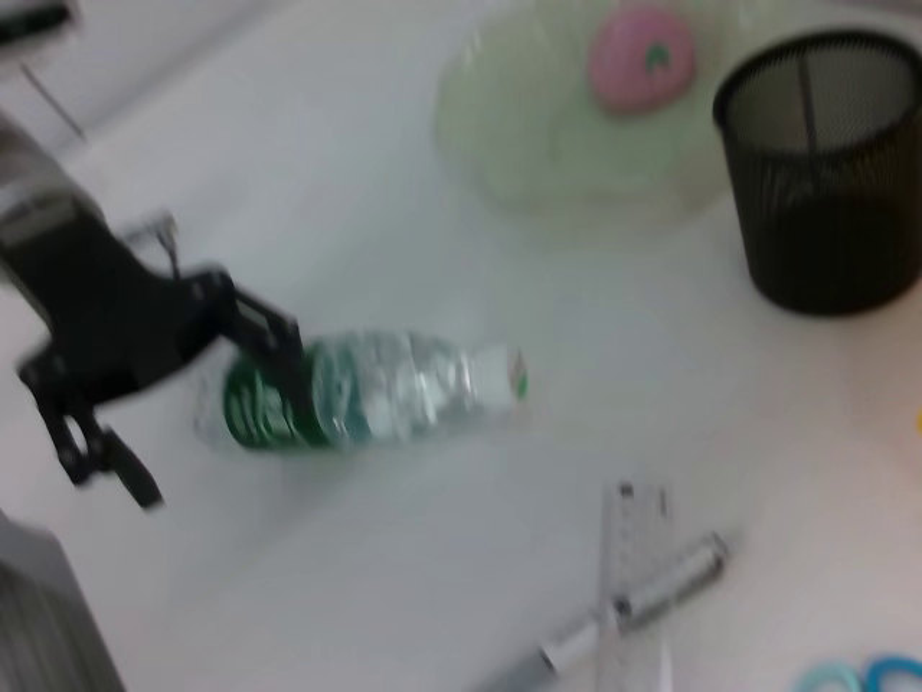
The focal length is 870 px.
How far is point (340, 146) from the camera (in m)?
0.674
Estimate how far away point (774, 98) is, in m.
0.393
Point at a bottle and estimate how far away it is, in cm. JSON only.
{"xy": [382, 385], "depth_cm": 43.4}
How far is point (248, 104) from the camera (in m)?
0.776
